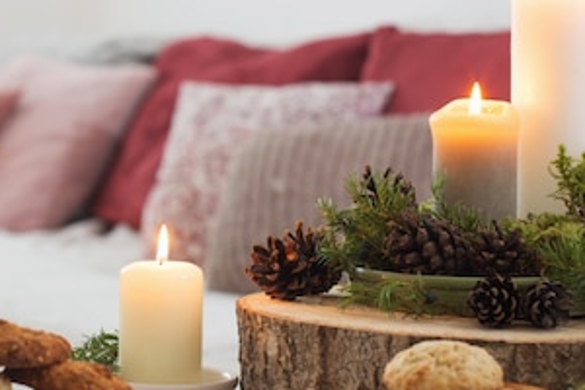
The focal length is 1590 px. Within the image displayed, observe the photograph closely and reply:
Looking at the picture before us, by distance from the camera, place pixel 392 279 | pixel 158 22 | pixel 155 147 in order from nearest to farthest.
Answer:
pixel 392 279 → pixel 155 147 → pixel 158 22

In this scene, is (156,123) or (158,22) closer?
(156,123)

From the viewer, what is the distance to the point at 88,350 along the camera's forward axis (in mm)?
1219

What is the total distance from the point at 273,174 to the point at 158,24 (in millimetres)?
1860

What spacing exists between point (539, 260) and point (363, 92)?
142 centimetres

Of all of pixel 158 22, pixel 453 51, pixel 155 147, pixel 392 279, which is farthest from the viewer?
pixel 158 22

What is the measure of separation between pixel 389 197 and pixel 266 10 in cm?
236

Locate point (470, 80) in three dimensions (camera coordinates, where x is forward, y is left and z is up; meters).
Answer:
(2.25, -0.25, 0.16)

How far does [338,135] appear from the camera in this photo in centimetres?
217

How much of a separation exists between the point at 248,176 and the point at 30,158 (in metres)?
1.05

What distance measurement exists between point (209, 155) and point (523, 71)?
1.41 m

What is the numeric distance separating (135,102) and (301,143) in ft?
3.45

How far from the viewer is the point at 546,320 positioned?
986 millimetres

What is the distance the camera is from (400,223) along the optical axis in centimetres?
106

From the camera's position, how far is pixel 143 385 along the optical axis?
111cm

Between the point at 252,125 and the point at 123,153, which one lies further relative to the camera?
the point at 123,153

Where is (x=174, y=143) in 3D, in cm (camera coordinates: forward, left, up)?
(267, 20, 9)

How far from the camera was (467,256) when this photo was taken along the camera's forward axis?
40.9 inches

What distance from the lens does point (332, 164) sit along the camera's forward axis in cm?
213

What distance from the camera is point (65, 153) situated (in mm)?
3115

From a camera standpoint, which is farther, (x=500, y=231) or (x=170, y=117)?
(x=170, y=117)

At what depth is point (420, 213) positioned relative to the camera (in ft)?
3.56

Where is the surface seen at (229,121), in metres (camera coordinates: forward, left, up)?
(2.59, 0.10, 0.12)
